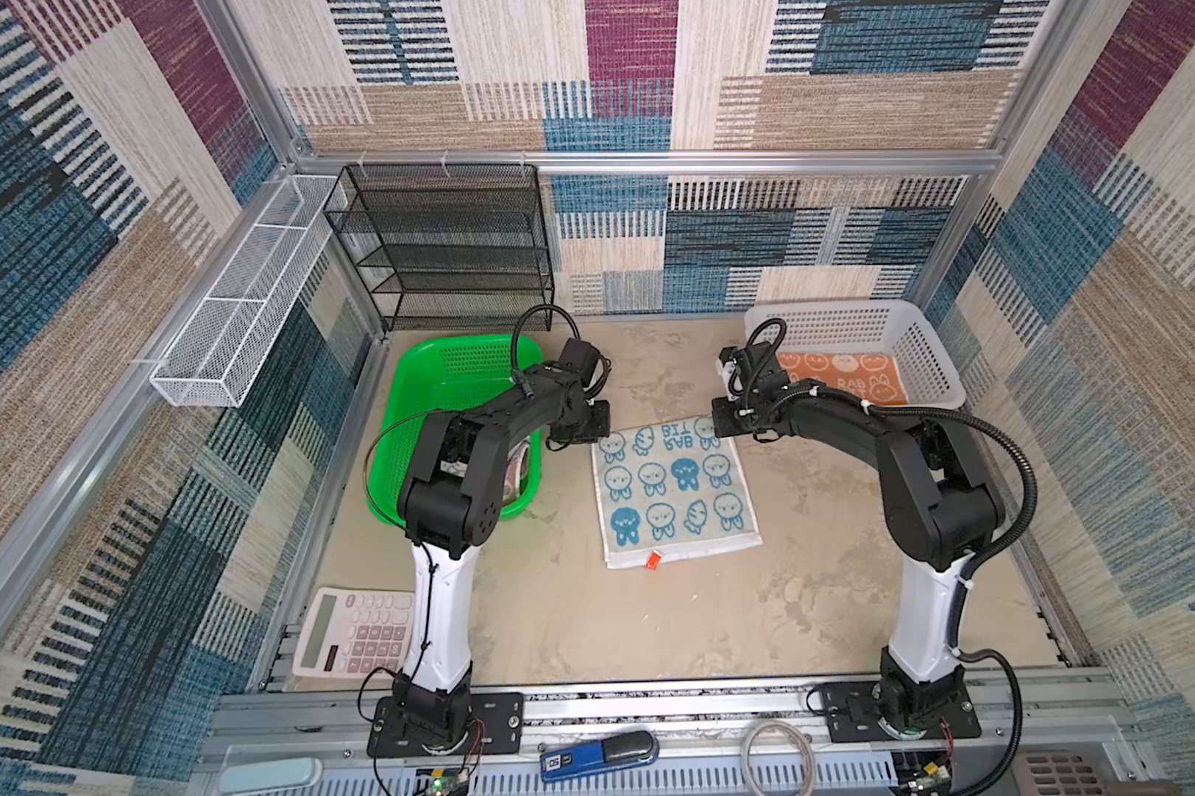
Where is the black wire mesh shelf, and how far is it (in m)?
(443, 246), 1.116 m
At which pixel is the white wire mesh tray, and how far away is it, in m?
(218, 352), 0.719 m
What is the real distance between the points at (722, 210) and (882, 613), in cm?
74.0
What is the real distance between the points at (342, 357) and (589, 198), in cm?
59.0
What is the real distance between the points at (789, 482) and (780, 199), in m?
0.53
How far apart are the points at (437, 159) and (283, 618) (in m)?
0.79
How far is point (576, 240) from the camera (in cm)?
112.0
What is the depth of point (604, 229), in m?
1.10
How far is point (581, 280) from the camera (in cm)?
119.0
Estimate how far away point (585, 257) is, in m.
1.15
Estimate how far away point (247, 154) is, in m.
0.86
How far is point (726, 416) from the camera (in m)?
0.91
